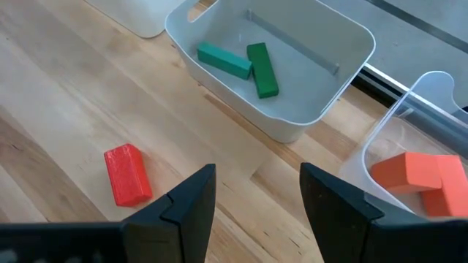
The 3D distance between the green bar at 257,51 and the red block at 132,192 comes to 22.8 centimetres.
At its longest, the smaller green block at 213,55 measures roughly 7.6 centimetres.
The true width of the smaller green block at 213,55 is 2.4 centimetres.
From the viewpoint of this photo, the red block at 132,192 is 23.9 centimetres away.
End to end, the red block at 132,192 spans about 6.4 centimetres.
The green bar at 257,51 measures 2.5 centimetres across.
